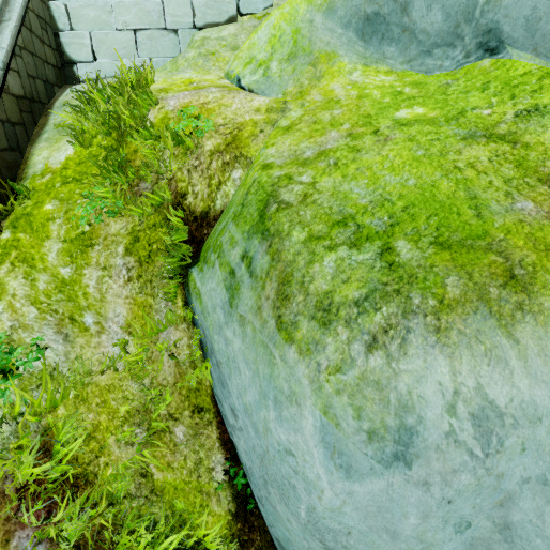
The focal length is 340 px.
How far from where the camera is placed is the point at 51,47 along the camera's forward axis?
494cm

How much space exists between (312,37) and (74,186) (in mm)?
3239

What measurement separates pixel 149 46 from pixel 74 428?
229 inches

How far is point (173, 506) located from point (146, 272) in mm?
1855

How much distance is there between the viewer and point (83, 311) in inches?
117

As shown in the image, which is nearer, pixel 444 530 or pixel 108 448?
pixel 444 530

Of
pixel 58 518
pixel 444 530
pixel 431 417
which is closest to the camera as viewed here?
pixel 431 417

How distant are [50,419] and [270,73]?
13.4 feet

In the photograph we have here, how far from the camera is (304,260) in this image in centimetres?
217

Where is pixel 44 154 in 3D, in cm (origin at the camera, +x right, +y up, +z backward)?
(-257, 135, -364)

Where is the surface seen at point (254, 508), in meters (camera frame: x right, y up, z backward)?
(-0.17, -1.78, -2.77)

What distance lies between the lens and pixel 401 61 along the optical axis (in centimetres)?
380

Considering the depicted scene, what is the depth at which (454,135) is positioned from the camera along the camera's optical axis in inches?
105

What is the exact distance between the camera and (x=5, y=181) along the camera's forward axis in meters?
3.31

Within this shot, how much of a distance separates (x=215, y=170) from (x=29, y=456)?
8.70 feet

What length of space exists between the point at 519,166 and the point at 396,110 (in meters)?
1.25

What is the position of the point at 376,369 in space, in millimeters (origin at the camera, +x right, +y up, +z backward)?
(507, -470, -1789)

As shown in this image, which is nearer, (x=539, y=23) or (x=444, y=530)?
(x=444, y=530)

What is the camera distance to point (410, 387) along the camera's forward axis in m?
1.74

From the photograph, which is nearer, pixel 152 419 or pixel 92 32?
pixel 152 419

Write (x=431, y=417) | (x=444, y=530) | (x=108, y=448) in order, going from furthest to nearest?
(x=108, y=448) > (x=444, y=530) > (x=431, y=417)

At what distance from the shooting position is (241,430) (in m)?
2.57

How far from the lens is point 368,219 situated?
7.30ft
